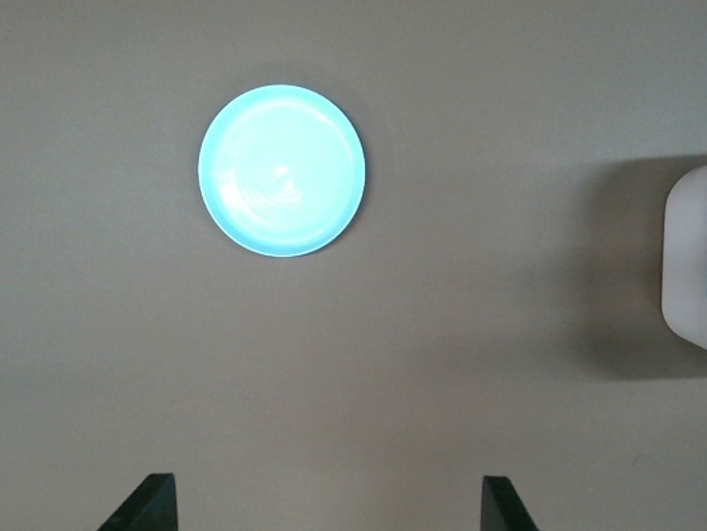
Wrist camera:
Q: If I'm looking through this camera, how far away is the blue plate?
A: The distance between the lens and the blue plate is 58.3 centimetres.
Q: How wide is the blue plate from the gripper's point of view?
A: Side to side, the width of the blue plate is about 18.5 centimetres.
